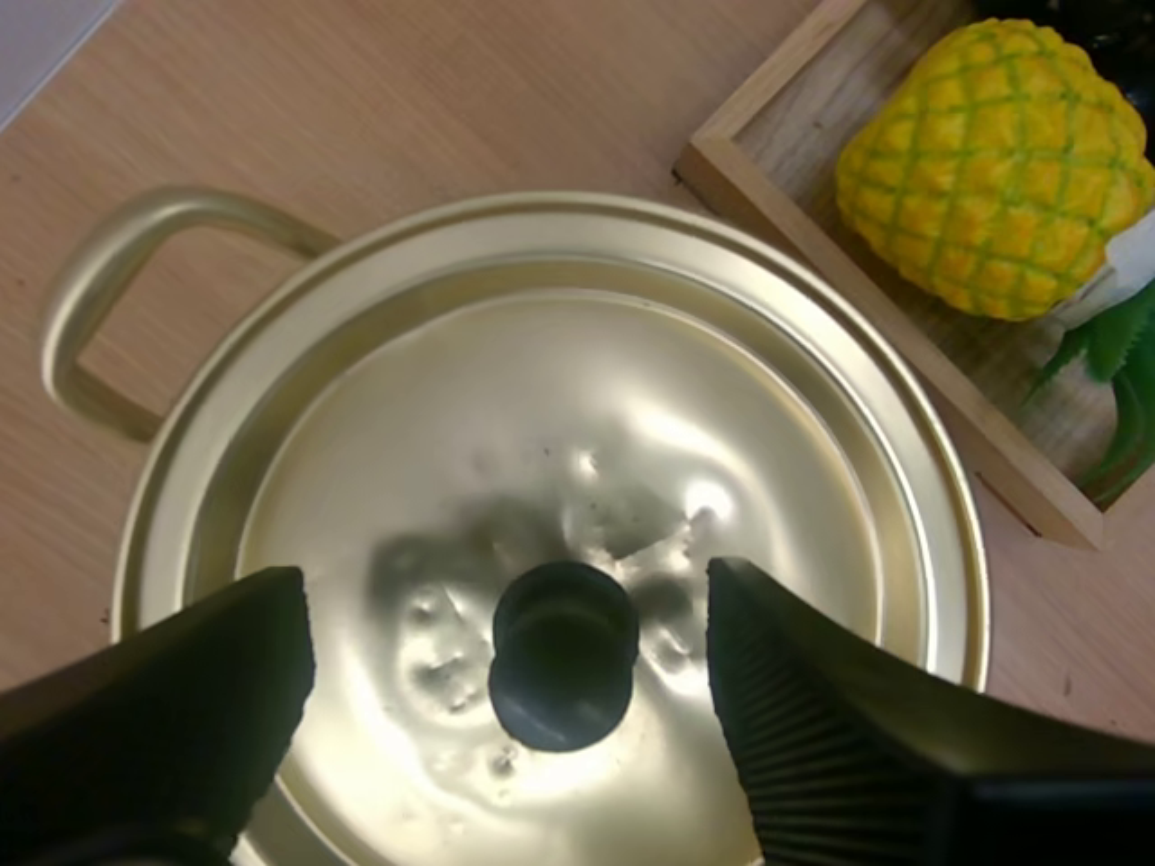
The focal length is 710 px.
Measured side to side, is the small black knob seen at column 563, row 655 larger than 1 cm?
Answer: Yes
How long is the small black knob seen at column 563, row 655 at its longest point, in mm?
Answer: 34
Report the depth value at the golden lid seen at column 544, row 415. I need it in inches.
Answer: 5.5
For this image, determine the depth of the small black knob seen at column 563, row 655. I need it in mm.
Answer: 110
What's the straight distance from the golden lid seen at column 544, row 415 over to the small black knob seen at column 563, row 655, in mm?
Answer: 48
